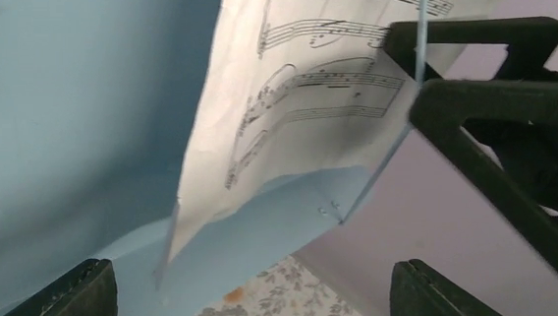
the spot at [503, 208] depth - 5.2 in
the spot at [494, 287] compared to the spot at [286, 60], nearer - The spot at [286, 60]
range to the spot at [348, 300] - 31.1 in
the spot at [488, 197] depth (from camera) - 5.3 in
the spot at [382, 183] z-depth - 28.7 in
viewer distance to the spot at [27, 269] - 5.2 in
